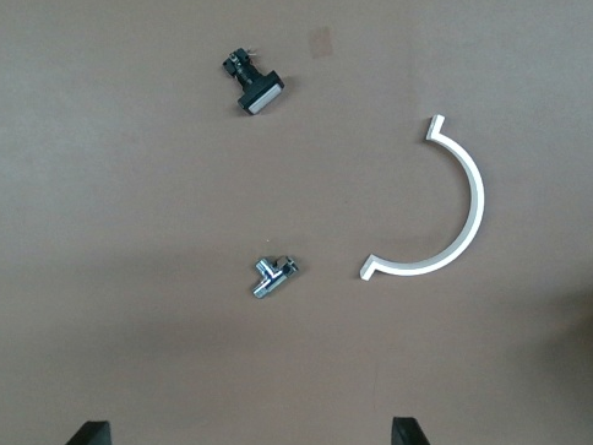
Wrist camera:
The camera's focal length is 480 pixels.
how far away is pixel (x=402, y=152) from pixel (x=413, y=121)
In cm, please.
3.4 cm.
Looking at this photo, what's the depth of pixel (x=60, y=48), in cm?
53.3 cm.
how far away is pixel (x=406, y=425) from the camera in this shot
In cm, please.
13.9 cm.
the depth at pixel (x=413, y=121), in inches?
20.8 in.
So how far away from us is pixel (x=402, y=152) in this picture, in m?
0.532 m.
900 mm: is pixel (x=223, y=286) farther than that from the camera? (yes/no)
No.
